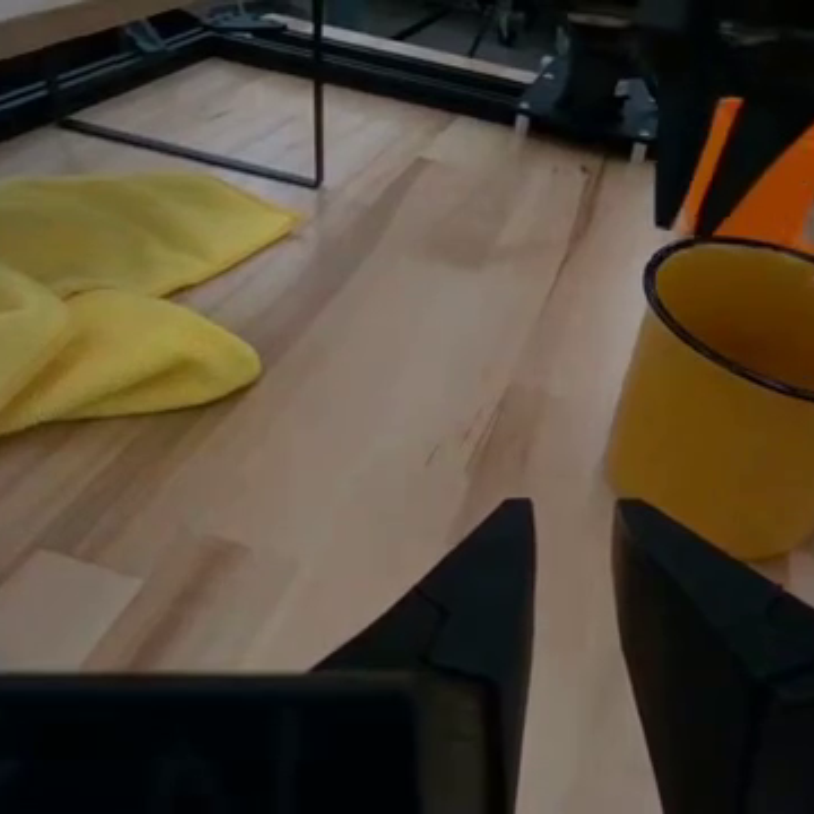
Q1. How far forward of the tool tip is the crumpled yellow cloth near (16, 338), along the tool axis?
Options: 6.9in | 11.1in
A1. 6.9in

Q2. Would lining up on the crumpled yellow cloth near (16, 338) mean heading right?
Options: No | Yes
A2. No

